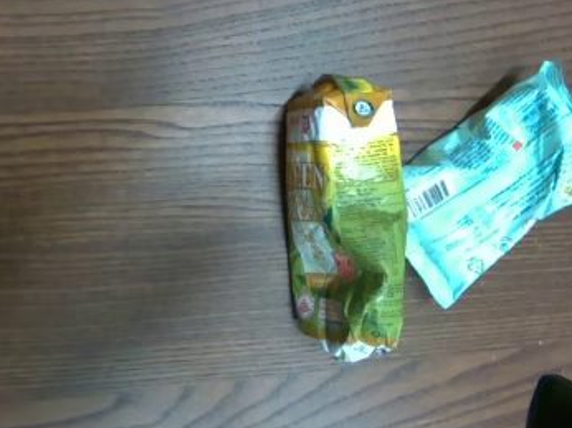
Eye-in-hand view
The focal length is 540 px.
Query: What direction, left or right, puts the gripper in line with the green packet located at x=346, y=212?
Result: I'm going with right.
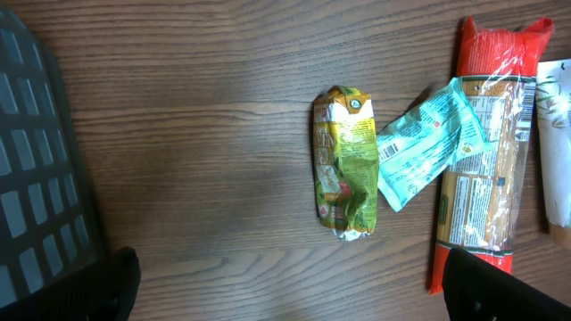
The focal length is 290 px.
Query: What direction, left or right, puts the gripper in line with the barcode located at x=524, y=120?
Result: I'm going with right.
